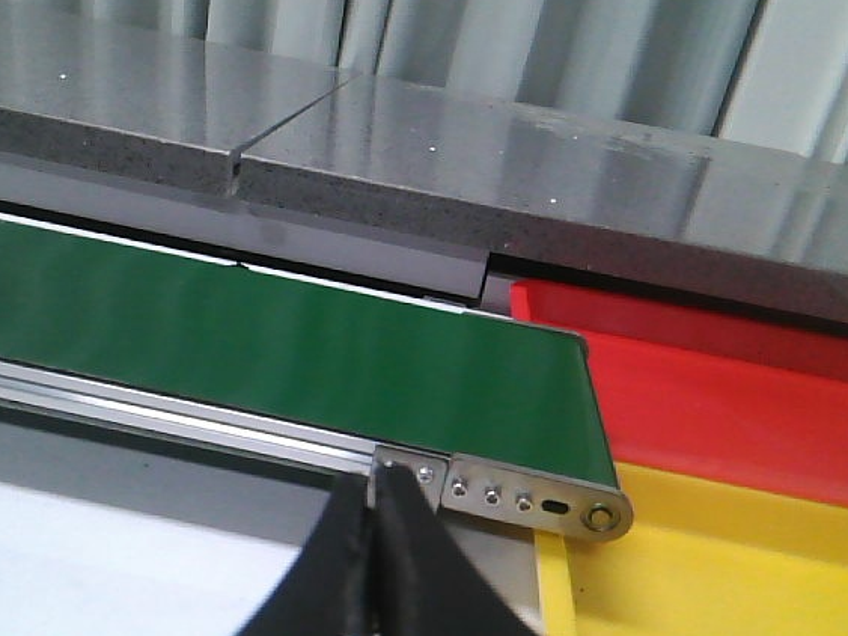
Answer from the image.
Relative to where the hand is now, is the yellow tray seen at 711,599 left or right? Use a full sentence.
To grasp the yellow tray seen at 711,599, the jaws have to slide right.
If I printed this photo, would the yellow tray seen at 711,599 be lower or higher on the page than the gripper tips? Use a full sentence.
In the photo, the yellow tray seen at 711,599 appears lower than the gripper tips.
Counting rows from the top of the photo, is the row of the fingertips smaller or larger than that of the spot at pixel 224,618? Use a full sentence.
The row number is smaller for the fingertips.
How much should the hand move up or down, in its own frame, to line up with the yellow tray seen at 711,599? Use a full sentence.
Viewed through the wrist-mounted camera, the yellow tray seen at 711,599 is displaced vertically from the gripper's boresight by 0.183 m down.
